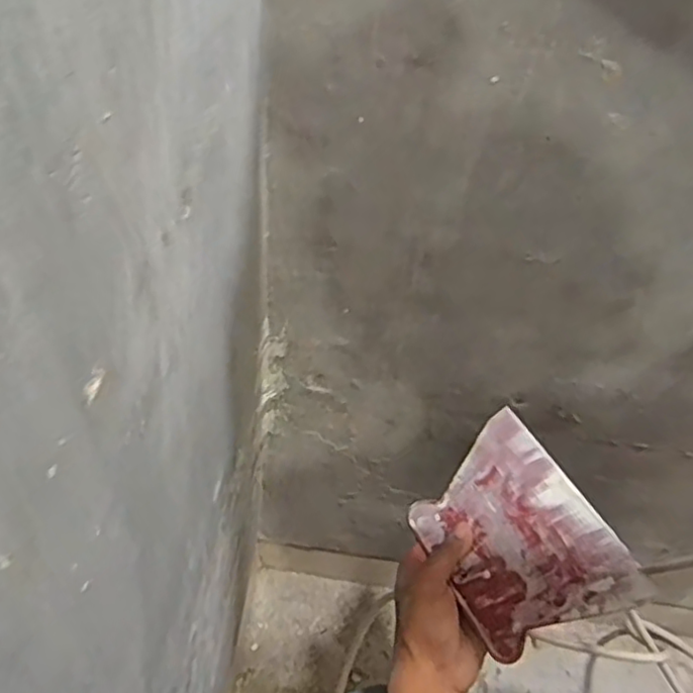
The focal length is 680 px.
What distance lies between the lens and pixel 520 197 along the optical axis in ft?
1.419

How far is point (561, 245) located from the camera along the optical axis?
45.7cm

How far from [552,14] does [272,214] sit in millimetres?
216

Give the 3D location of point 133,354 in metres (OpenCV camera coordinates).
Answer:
(-0.076, 0.003, 0.241)

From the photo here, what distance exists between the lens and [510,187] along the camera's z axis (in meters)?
0.428

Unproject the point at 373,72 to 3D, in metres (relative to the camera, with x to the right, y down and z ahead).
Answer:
(0.015, -0.156, 0.386)

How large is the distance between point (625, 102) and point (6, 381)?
1.173 ft

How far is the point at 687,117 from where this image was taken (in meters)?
0.384

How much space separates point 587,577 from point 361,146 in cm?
33.7

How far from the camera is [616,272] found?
46.7 cm

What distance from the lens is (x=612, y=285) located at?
475 millimetres

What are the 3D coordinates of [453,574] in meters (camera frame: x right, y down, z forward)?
(0.083, 0.177, 0.527)

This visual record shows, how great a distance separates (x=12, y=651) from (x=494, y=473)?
16.69 inches

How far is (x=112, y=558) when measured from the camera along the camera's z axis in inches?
9.86

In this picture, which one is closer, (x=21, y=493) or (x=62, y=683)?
(x=21, y=493)

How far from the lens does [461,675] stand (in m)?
0.495

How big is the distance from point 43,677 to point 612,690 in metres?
0.838

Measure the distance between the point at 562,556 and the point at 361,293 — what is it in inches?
9.64

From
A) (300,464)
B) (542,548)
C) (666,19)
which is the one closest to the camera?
(666,19)

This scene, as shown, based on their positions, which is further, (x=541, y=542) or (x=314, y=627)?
(x=314, y=627)

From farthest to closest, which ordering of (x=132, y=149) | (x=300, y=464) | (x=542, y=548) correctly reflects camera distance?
(x=300, y=464), (x=542, y=548), (x=132, y=149)

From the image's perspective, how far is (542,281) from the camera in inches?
18.89

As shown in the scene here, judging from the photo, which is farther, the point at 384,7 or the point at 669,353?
the point at 669,353
